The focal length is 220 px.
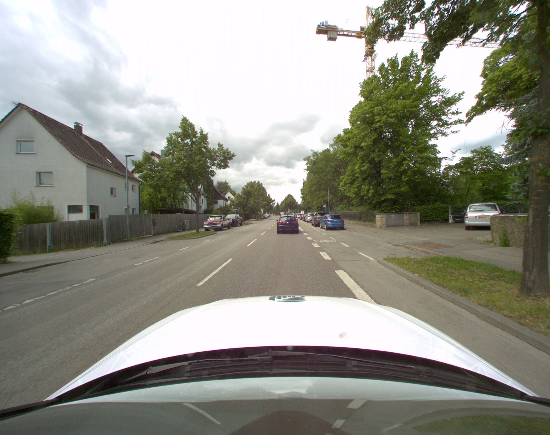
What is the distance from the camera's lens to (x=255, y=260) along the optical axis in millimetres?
7392

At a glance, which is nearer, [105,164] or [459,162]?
[459,162]

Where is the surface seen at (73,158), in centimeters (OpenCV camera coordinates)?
(-1650, -477, 1864)

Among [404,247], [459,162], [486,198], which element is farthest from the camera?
[486,198]

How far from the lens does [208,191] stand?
2097 inches

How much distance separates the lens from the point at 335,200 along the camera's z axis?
39.5m

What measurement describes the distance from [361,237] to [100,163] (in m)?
24.7

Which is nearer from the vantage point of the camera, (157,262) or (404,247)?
(157,262)

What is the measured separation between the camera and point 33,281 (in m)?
6.48

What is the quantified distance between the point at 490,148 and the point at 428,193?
768 centimetres

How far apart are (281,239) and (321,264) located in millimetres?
6860

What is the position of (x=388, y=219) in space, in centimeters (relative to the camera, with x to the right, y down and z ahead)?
(943, 13, 1782)

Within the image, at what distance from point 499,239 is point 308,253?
268 inches

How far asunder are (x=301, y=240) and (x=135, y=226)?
13508 millimetres

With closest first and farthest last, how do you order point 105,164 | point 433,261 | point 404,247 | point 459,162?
point 433,261, point 404,247, point 459,162, point 105,164

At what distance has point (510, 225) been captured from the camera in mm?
7187

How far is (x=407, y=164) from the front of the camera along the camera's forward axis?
16309mm

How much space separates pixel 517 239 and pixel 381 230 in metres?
8.90

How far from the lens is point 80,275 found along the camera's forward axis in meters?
6.74

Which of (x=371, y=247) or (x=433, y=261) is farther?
(x=371, y=247)

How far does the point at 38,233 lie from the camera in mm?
14696

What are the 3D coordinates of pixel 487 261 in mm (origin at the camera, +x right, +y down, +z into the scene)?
(5776, 1189, 5751)

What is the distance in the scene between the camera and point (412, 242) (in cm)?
1014
